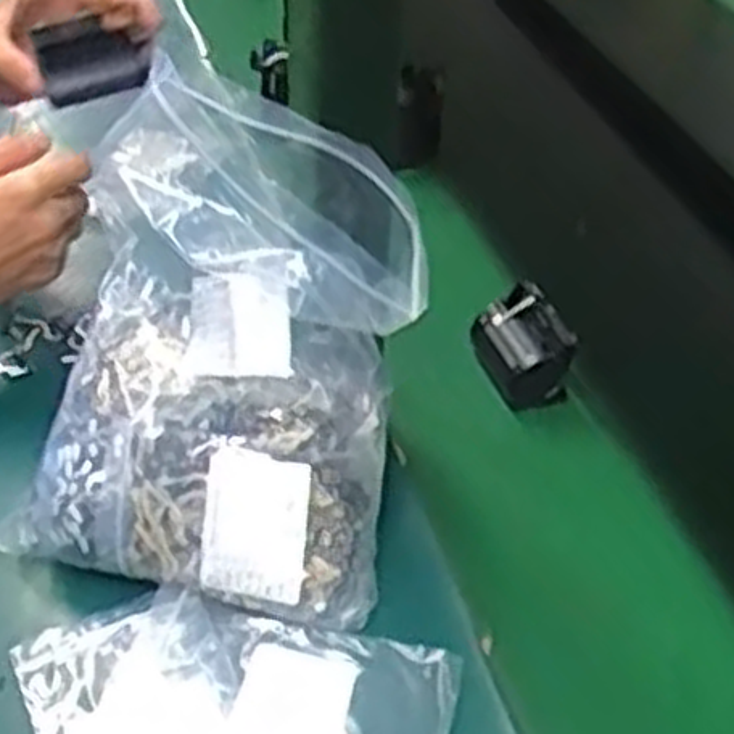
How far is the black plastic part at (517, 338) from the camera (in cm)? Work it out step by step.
Endpoints: (491, 302), (563, 399)
True size ≈ 7.5 cm
Size in pixels = √((563 - 491)² + (399 - 302)²) = 121 px
Focal length ≈ 1210 px
Distance from the camera = focal length × true size / size in pixels = 1210 × 7.5 / 121 = 75.0 cm
